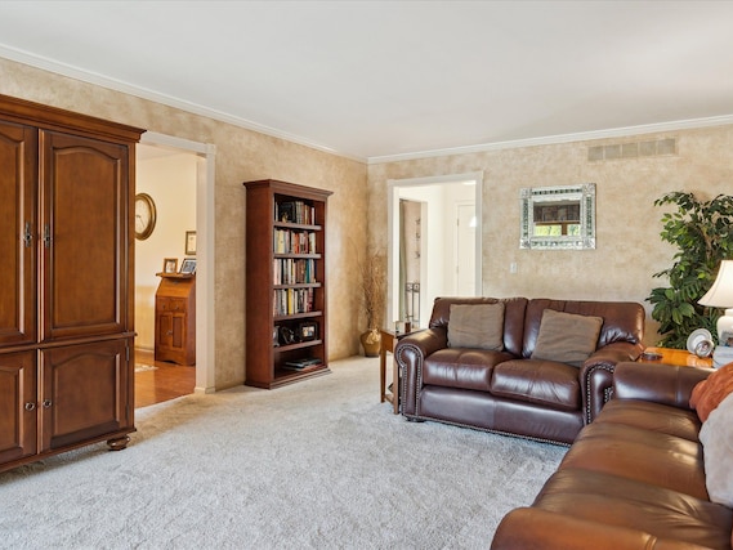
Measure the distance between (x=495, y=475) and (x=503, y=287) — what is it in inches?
127

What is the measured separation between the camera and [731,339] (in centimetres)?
308

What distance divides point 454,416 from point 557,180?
3.06 metres

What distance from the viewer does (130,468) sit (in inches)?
118

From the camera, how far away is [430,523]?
2328 mm

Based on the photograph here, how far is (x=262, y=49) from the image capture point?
3.31 meters

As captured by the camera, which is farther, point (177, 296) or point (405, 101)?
point (177, 296)

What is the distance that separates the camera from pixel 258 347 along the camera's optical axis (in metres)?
4.98

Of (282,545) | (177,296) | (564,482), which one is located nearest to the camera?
(564,482)

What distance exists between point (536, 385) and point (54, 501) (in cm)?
276

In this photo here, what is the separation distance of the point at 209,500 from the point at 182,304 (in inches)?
154

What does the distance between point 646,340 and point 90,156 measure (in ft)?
16.3

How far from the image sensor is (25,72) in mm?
3469

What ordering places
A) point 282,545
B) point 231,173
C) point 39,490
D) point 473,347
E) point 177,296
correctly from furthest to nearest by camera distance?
point 177,296
point 231,173
point 473,347
point 39,490
point 282,545

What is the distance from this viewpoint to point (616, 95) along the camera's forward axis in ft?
13.5

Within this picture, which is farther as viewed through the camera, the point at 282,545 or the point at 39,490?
the point at 39,490

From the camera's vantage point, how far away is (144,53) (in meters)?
3.40

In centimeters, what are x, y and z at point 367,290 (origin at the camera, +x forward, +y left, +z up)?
(661, -2, -20)

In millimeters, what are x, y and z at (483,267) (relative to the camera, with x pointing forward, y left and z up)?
(5938, -1348, 89)

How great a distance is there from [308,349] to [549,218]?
9.83 ft

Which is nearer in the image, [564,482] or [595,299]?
[564,482]

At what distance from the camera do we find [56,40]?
10.6 ft

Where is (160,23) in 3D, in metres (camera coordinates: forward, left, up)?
(2.97, 1.16, 1.42)
